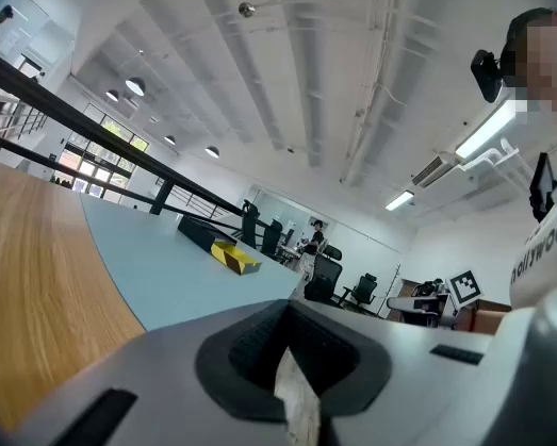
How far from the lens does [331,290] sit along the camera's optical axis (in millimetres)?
2217

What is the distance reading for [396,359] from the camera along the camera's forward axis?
0.040m

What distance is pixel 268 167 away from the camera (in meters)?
5.701

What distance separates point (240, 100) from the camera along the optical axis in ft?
12.782

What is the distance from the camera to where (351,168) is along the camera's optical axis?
4006mm

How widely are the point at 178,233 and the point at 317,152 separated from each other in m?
4.790

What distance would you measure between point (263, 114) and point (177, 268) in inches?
191.97

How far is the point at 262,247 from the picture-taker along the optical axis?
8.229 ft

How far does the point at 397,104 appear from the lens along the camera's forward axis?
1878 mm

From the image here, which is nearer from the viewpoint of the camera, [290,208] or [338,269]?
[338,269]

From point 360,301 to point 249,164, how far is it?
584.9cm

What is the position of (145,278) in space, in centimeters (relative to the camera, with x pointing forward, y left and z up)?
(29.7, 30.3, -12.4)

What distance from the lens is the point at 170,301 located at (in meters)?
0.282

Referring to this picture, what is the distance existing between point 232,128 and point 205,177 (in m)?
2.175

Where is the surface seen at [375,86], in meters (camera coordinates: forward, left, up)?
(1.682, -1.377, 2.001)

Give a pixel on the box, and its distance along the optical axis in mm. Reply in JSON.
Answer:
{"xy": [225, 255], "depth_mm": 664}

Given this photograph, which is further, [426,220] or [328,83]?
[426,220]
